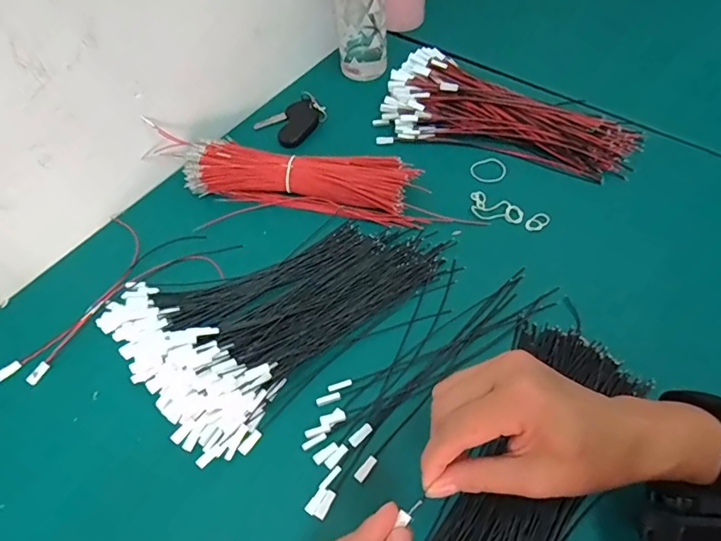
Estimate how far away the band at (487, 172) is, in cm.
53.6
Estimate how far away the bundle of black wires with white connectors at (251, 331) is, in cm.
44.8
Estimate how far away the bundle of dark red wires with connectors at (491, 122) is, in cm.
56.2
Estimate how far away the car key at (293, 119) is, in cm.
59.4
